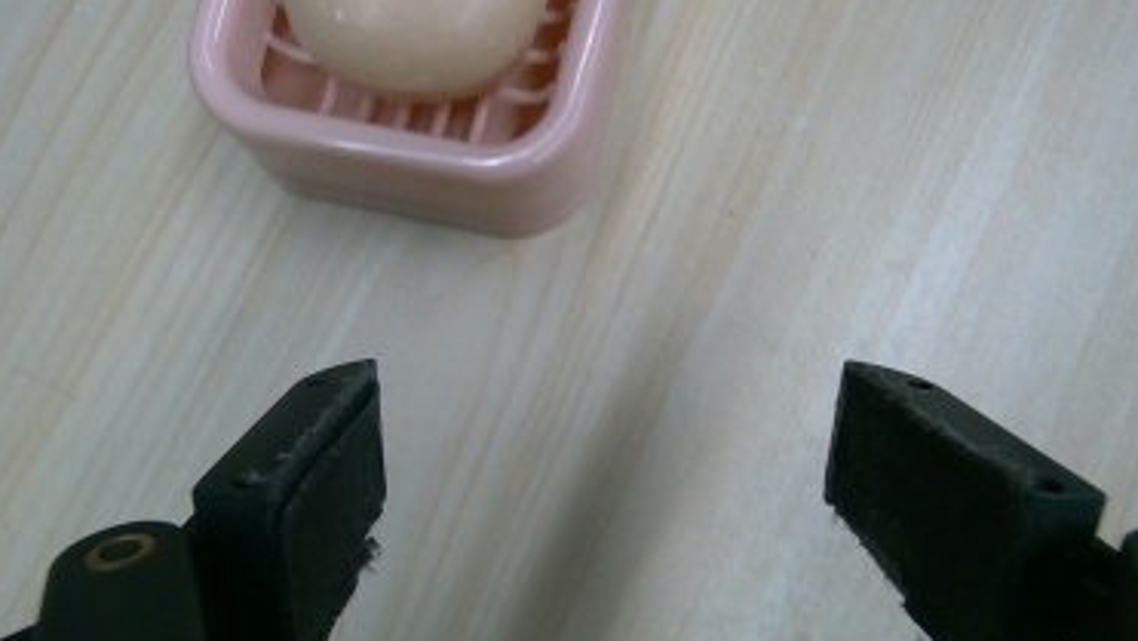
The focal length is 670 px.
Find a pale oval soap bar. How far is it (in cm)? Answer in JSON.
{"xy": [427, 47], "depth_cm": 12.6}
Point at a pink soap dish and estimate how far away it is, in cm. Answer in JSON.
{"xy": [480, 161], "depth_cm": 12.7}
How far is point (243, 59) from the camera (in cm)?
14.0
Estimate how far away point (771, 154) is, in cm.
16.0
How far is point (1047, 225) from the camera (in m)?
0.155
